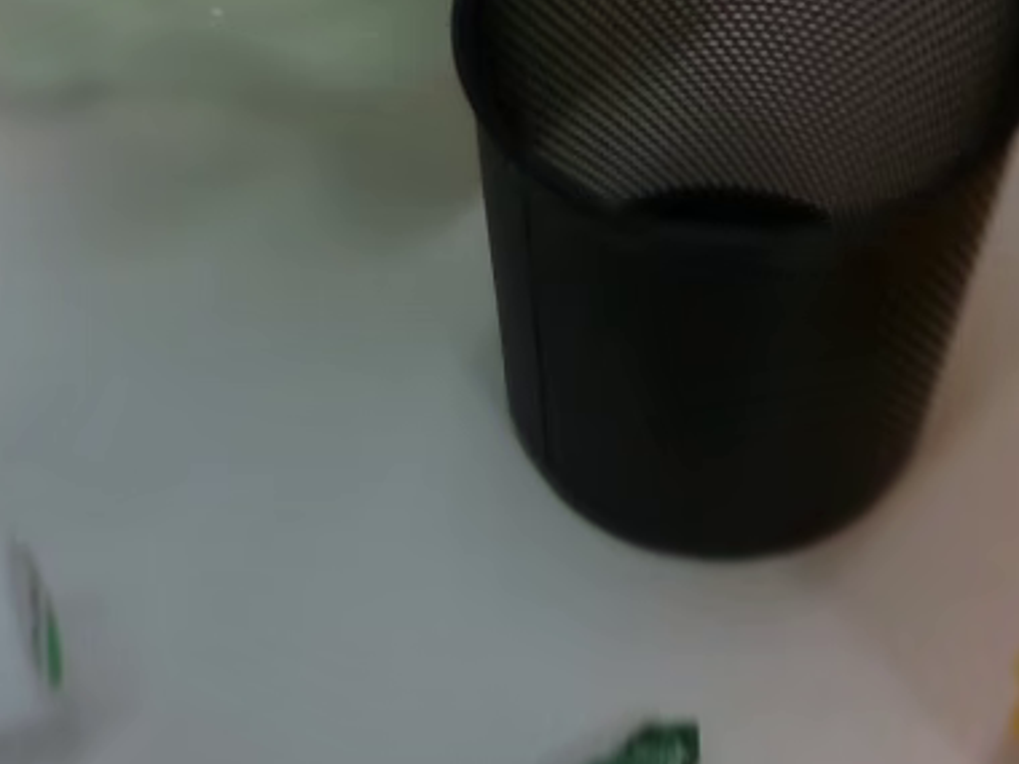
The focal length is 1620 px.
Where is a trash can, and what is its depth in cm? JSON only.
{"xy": [754, 17], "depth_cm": 26.9}
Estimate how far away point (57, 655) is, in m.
0.28
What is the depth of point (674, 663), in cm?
28.8
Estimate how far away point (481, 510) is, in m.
0.31
